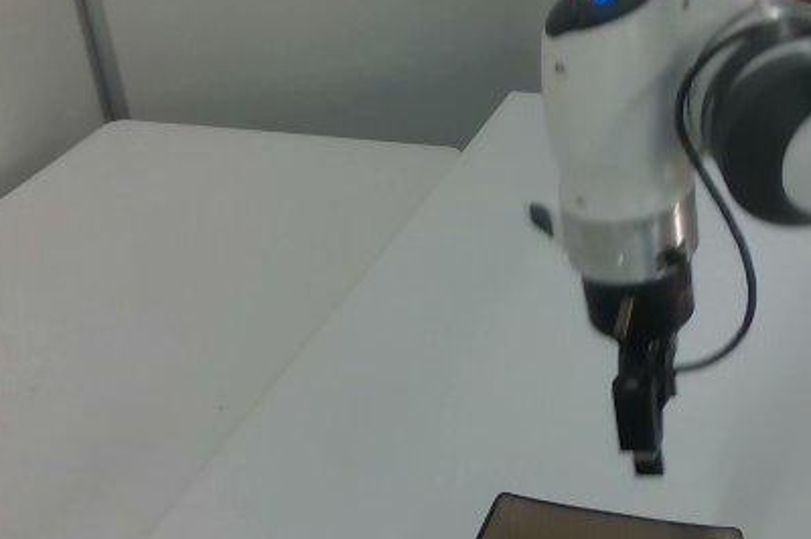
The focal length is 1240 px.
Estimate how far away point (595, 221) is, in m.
0.78
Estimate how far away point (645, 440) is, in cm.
85.8
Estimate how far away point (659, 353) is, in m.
0.87
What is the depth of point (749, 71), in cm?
69.1
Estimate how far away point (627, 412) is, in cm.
84.5
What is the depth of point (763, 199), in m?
0.69
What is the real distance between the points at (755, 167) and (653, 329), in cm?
17.5
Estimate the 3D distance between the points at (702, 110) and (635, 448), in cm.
24.0
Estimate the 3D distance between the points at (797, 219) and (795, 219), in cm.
0.1
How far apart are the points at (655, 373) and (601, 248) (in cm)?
11.7
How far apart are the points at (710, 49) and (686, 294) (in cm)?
16.9
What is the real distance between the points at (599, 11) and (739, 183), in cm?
12.7
